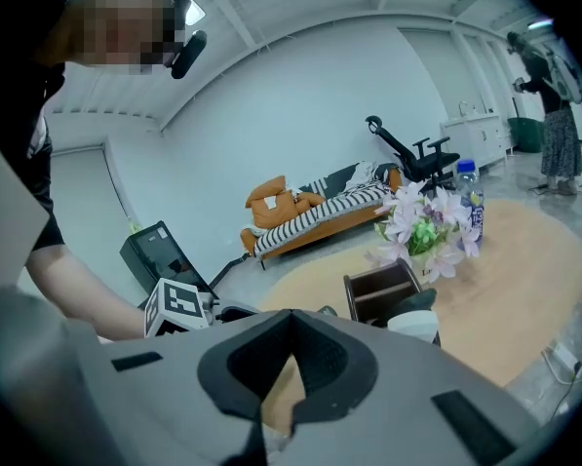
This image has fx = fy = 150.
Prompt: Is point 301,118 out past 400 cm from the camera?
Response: No

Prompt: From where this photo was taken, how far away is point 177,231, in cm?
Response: Around 230.4 cm

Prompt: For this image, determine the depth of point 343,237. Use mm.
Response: Around 1554 mm

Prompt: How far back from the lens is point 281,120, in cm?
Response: Around 160.1 cm

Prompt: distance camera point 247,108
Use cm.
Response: Around 157.9 cm

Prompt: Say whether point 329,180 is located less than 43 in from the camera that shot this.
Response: No

